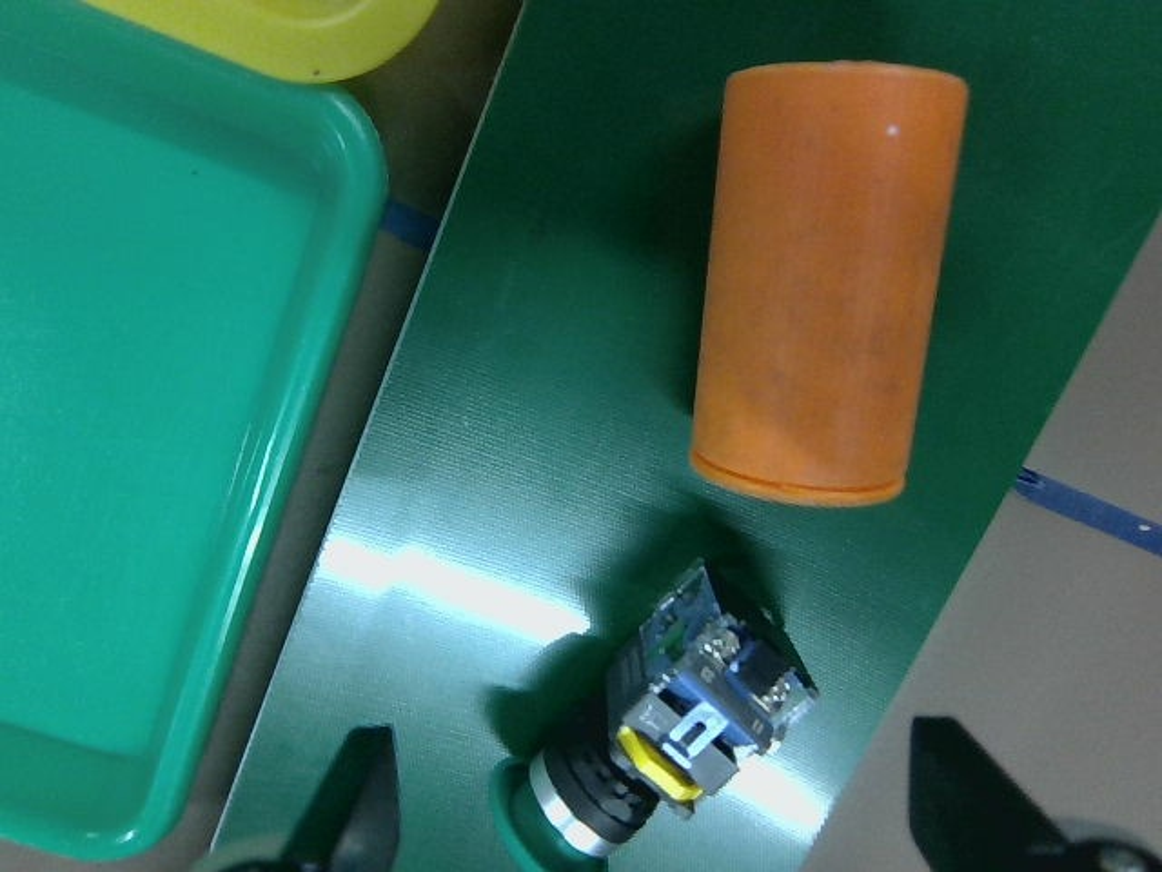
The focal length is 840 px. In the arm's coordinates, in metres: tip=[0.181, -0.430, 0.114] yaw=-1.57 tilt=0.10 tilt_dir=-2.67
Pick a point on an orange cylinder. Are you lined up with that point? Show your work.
Orange cylinder: at (837, 155)
Spot straight below the gripper: (632, 673)
Offset right in the image ≈ 0.036 m
Offset up in the image ≈ 0.106 m
Image right, in the arm's axes = (cos(yaw), sin(yaw)) = (cos(-1.57), sin(-1.57)) = (0.001, -1.000)
Image up, in the arm's axes = (-sin(yaw), cos(yaw)) = (1.000, 0.001)
Move = offset right * image right + offset up * image up = 0.036 * (0.001, -1.000) + 0.106 * (1.000, 0.001) = (0.106, -0.036) m
Target = tip + move = (0.181, -0.430) + (0.106, -0.036) = (0.287, -0.466) m
Length of the move = sqrt(0.106^2 + (-0.036)^2) = 0.112 m
Lined up (within 0.02 m)? 0.112 >= 0.02, so no
